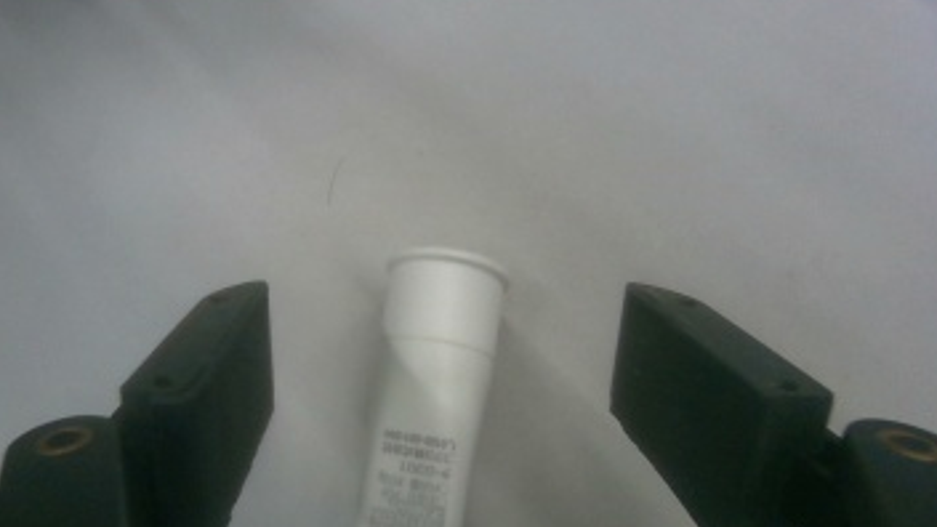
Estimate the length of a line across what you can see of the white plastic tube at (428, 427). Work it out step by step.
Real size: about 1.9 cm
Endpoints: (373, 420), (474, 434)
Size in the image = sqrt((474 - 373)^2 + (434 - 420)^2) = 102 px
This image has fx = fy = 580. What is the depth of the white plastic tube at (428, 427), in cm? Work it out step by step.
Depth = focal length * real size / size in the image = 580 * 1.9 / 102 = 10.8 cm
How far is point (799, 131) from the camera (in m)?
0.146
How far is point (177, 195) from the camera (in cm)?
15.6
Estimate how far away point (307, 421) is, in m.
0.131
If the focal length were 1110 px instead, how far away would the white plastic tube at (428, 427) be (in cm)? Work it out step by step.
Depth = focal length * real size / size in the image = 1110 * 1.9 / 102 = 20.7 cm
